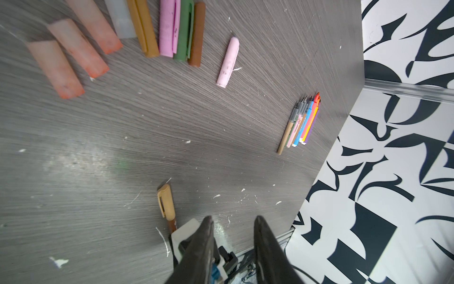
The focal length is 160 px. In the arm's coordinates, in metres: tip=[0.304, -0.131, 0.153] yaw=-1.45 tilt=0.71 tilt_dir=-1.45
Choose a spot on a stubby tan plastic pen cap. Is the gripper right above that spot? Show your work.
Stubby tan plastic pen cap: pixel (199, 42)
Going straight down, the gripper lands at: (155, 139)
Offset right in the image ≈ 0.061 m
Offset up in the image ≈ 0.096 m
Image right, in the arm's axes = (cos(yaw), sin(yaw)) = (cos(-1.45), sin(-1.45)) = (0.121, -0.993)
Image up, in the arm's axes = (-sin(yaw), cos(yaw)) = (0.993, 0.121)
Move = offset right × image right + offset up × image up = 0.061 × (0.121, -0.993) + 0.096 × (0.993, 0.121) = (0.103, -0.049) m
Target = tip + move = (0.304, -0.131) + (0.103, -0.049) = (0.407, -0.180) m
Length of the move = √(0.103² + (-0.049)²) = 0.114 m
Lined up (within 0.02 m)? 0.114 ≥ 0.02, so no
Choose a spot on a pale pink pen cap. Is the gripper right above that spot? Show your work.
Pale pink pen cap: pixel (234, 45)
Going straight down, the gripper lands at: (155, 139)
Offset right in the image ≈ 0.113 m
Offset up in the image ≈ 0.094 m
Image right, in the arm's axes = (cos(yaw), sin(yaw)) = (cos(-1.45), sin(-1.45)) = (0.121, -0.993)
Image up, in the arm's axes = (-sin(yaw), cos(yaw)) = (0.993, 0.121)
Move = offset right × image right + offset up × image up = 0.113 × (0.121, -0.993) + 0.094 × (0.993, 0.121) = (0.107, -0.101) m
Target = tip + move = (0.304, -0.131) + (0.107, -0.101) = (0.411, -0.232) m
Length of the move = √(0.107² + (-0.101)²) = 0.147 m
Lined up (within 0.02 m)? 0.147 ≥ 0.02, so no
